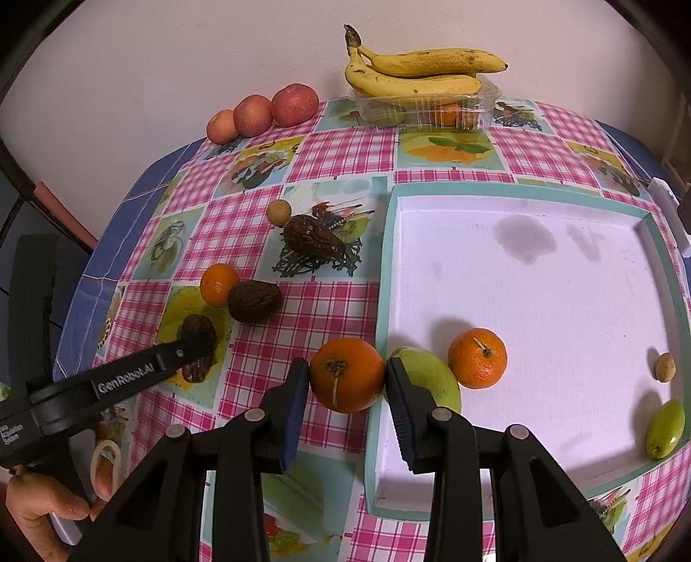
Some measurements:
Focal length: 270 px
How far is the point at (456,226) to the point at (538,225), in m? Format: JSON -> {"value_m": 0.078}
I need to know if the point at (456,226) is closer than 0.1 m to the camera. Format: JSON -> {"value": false}
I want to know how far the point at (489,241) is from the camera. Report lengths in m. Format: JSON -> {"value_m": 0.184}
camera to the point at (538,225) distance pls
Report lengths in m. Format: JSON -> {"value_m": 0.178}
